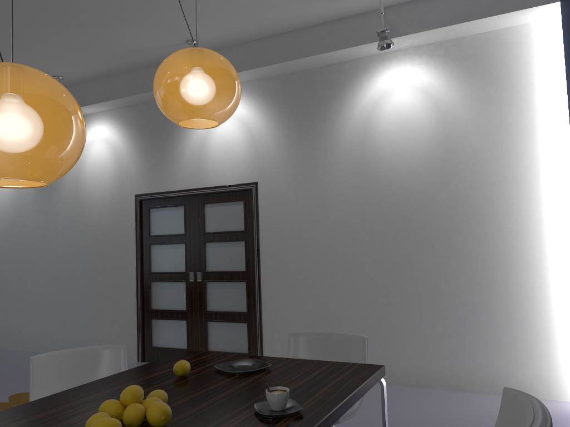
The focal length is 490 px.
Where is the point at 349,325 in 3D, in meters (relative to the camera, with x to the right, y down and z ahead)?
(0.63, 1.11, 4.87)

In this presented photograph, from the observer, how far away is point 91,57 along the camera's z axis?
5.44 meters

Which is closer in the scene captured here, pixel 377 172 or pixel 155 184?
pixel 377 172

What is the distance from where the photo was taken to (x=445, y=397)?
4244 millimetres

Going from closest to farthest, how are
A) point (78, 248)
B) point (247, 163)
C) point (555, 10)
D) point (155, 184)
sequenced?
point (555, 10), point (247, 163), point (155, 184), point (78, 248)

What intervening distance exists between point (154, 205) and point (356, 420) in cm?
356

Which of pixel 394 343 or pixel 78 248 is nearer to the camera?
pixel 394 343

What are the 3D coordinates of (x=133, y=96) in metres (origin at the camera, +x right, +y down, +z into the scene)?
(-1.81, -1.40, 5.90)

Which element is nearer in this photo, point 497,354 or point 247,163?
point 497,354

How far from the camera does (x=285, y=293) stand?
519cm

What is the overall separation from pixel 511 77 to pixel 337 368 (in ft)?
10.9

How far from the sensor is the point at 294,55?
494 cm

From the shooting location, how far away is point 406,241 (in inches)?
183

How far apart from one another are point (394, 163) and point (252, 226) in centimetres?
169

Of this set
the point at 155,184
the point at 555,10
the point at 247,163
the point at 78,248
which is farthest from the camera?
the point at 78,248

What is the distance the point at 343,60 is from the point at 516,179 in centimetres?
203

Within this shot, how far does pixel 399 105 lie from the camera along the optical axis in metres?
4.75

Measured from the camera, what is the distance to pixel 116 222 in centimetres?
630

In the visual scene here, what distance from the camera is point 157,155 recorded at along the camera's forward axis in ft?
19.8

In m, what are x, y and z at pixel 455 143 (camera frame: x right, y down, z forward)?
(1.55, -0.64, 4.50)

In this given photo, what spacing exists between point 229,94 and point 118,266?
15.9ft

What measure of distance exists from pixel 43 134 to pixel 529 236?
404 cm

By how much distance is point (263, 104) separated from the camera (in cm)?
541
